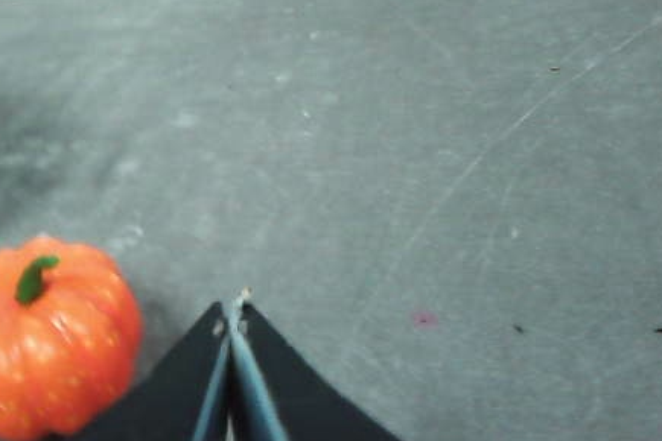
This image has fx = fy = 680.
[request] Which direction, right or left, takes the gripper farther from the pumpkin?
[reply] right
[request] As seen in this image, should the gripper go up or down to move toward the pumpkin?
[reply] down
